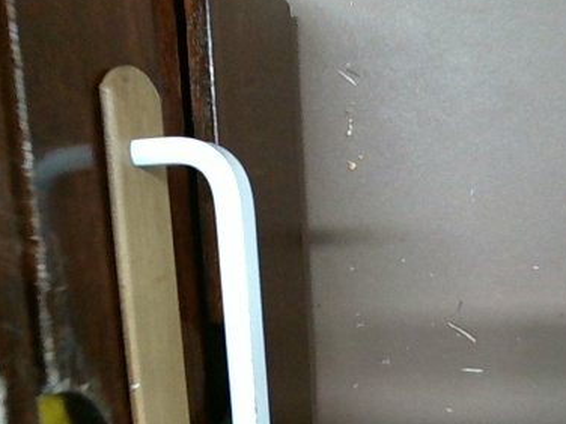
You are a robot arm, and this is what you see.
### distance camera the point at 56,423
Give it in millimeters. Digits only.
133

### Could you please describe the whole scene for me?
A white, bent bar is attached to a tan plate on a dark brown wooden surface at the left. To the right is a plain greyish surface scattered with small bits of debris. A black and yellow object is partly visible in the bottom left corner.

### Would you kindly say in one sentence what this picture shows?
The picture shows a close view of a white handle mounted on dark brown wood, beside a greyish surface with small specks of debris.

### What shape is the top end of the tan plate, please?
Rounded

